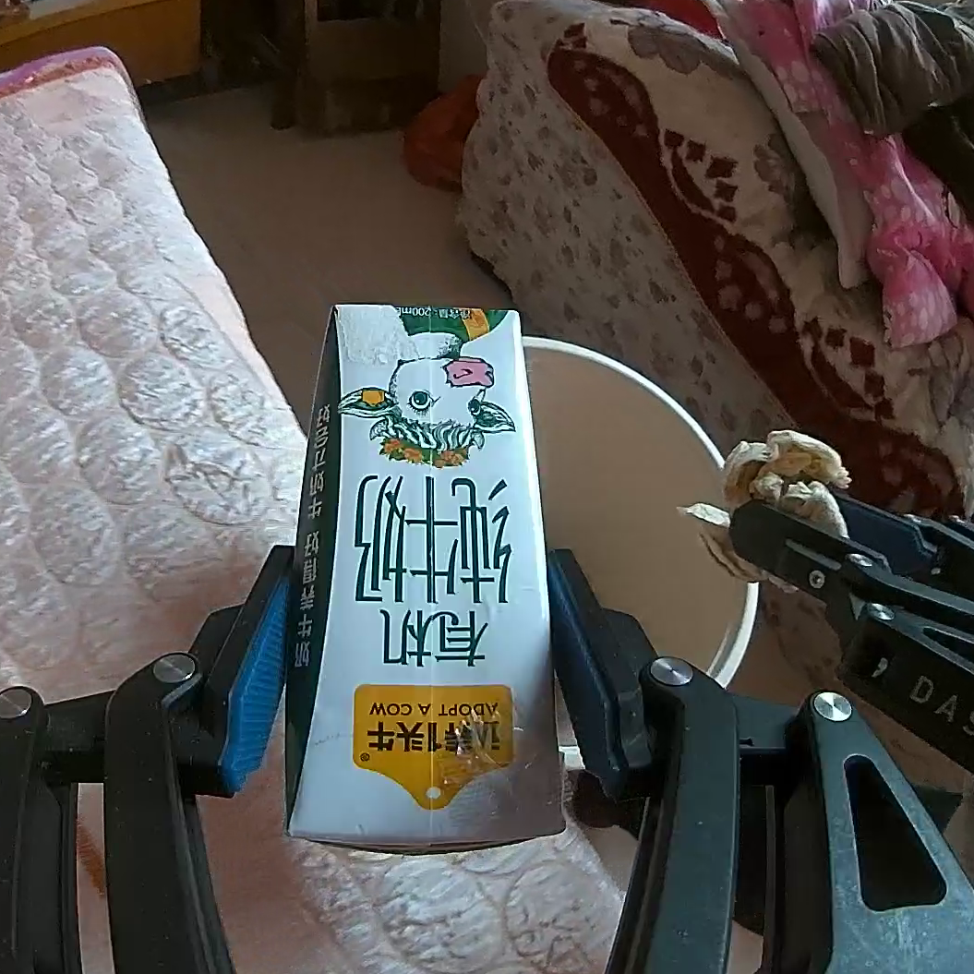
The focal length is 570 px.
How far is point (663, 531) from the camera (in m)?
0.38
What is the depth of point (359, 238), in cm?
100.7
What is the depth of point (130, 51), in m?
0.97
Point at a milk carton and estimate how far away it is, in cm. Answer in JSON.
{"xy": [421, 738], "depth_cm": 8.3}
